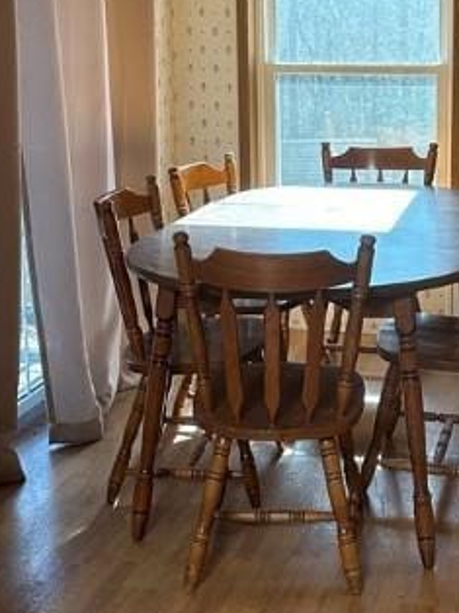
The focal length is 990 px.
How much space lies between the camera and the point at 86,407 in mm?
3557

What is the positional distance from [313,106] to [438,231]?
1652mm

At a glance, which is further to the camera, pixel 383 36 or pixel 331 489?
pixel 383 36

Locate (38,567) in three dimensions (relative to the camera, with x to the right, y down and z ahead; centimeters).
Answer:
(-49, 67, 281)

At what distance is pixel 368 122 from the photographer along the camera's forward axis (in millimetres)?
4378

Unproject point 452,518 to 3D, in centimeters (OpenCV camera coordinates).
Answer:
(64, 60, 290)

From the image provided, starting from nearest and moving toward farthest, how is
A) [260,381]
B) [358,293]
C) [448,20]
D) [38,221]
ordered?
1. [358,293]
2. [260,381]
3. [38,221]
4. [448,20]

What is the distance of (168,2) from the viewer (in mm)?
4488

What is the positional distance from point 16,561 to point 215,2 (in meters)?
2.63

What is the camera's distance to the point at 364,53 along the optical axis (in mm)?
4289

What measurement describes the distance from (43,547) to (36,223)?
1067 millimetres

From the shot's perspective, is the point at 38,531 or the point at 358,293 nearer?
the point at 358,293

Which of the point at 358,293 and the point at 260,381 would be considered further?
the point at 260,381

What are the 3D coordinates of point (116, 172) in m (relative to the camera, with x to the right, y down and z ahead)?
(-0.43, -0.52, 3.86)

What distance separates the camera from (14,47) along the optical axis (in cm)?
302

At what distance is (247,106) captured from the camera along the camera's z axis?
177 inches

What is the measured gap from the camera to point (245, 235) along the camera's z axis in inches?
119

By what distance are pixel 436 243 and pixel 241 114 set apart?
6.26 ft

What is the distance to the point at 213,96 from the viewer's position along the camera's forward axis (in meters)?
4.55

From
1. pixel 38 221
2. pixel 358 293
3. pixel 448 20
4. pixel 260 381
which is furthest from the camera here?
pixel 448 20

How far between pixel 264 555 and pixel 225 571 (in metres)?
0.12

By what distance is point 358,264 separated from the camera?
2301 mm

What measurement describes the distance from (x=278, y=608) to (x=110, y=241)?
3.49 ft
